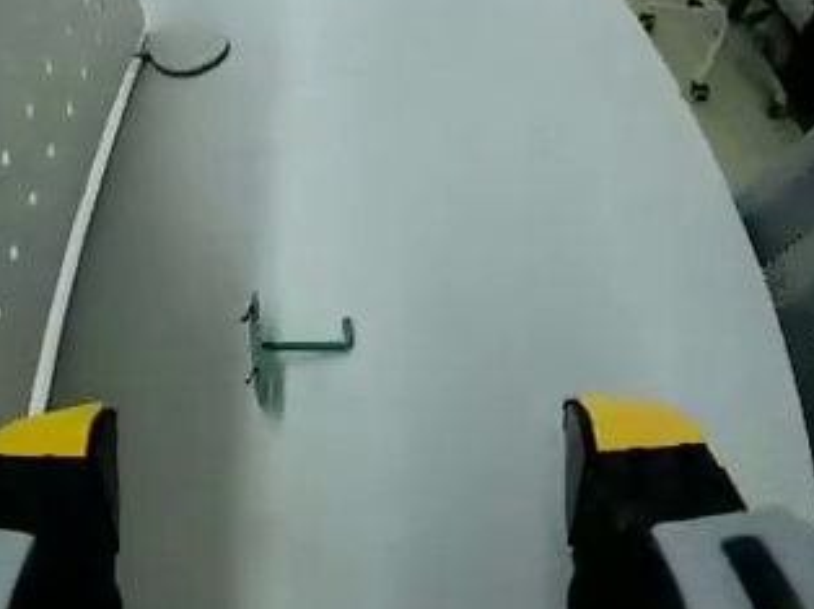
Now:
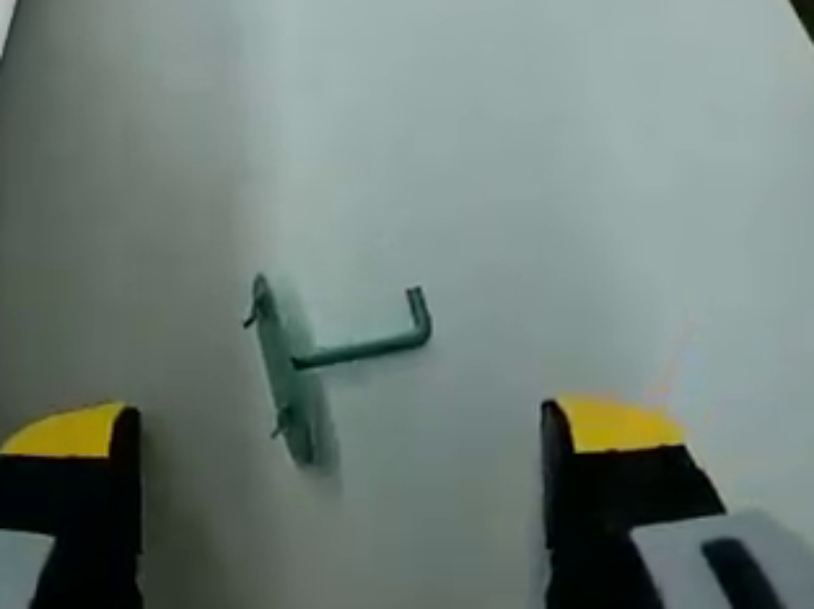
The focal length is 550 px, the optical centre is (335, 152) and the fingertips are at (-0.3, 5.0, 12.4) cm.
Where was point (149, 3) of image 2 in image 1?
[209, 137]
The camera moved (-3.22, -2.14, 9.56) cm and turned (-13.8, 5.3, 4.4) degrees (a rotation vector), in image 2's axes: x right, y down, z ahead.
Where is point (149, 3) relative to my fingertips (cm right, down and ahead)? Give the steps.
Match in image 1: (209, 137)
Lens distortion: small
With the camera's turn undone = (209, 137) rotated by (13.8, -5.3, -4.4) degrees = (142, 11)
Shift in y = 11 - 3 = 8 px, too small to triangulate
Estimated depth: about 17.6 cm
Right of the camera: about -6.4 cm
Down from the camera: about -5.1 cm
From the fingertips = (right, down, depth) - fingertips = (-6.4, -5.1, 17.6) - (-0.3, 5.0, 12.4) = (-6.1, -10.1, 5.2) cm
Would closing now pinch that exact spot? no
